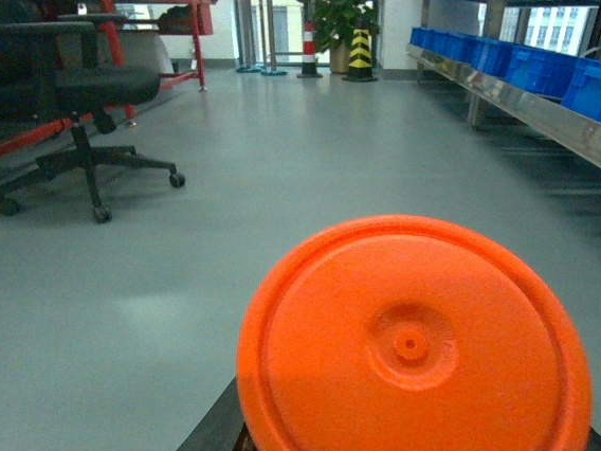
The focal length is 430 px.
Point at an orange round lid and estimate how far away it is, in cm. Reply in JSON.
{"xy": [413, 373], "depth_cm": 6.3}
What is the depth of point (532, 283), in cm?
6.6
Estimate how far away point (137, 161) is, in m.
1.67
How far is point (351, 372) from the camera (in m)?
0.06
